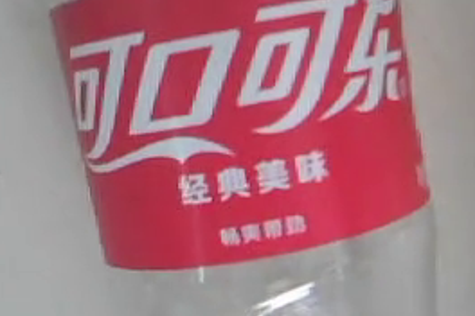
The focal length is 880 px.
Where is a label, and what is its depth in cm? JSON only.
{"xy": [240, 92], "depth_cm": 13.7}
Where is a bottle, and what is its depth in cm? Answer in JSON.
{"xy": [229, 29], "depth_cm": 13.5}
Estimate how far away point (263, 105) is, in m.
0.137
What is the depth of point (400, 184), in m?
0.152
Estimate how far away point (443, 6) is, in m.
0.203
